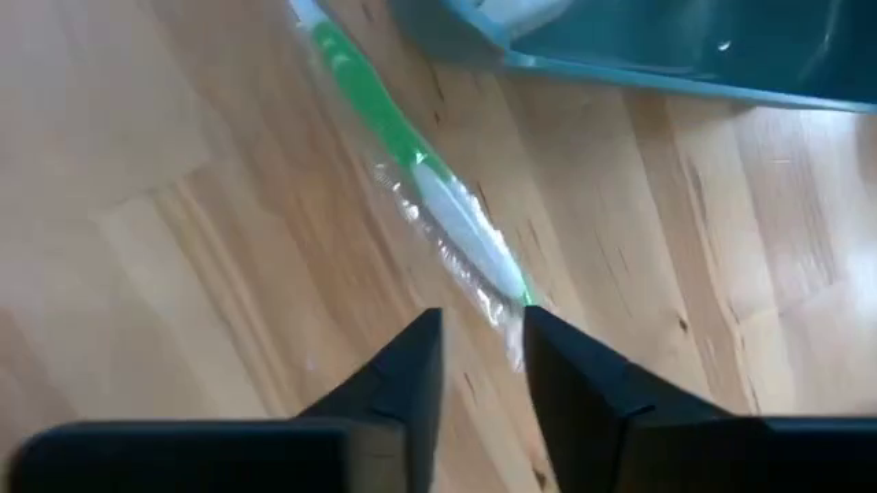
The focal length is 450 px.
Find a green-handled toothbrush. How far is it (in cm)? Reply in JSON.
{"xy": [458, 214], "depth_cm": 15.7}
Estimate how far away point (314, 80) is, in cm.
13.9
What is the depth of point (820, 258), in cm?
20.4
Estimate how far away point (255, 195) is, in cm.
14.0
